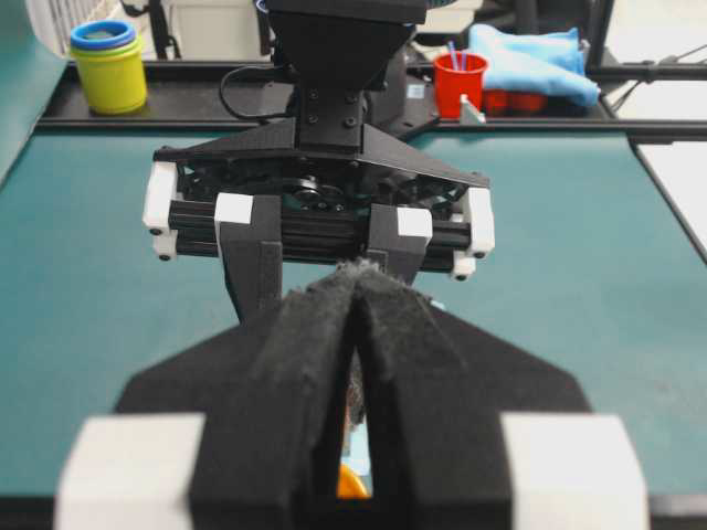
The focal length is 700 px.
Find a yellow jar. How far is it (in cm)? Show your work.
Location: (106, 61)
Edges: (77, 71), (141, 63)
Span in the image = √((141 − 77)² + (71 − 63)²) = 64 px
Actual span ≈ 6.8 cm
Distance = focal length × actual span ÷ span in the image = 700 × 6.8 ÷ 64 = 74.4 cm
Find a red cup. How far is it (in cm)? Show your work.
Location: (458, 83)
Edges: (434, 86), (482, 86)
Span in the image = 482 − 434 = 48 px
Actual span ≈ 5.3 cm
Distance = focal length × actual span ÷ span in the image = 700 × 5.3 ÷ 48 = 77.3 cm
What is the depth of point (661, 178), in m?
0.71
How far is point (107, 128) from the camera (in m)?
0.76
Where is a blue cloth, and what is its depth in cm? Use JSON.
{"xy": [530, 50], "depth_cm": 87.7}
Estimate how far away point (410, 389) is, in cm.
6.5
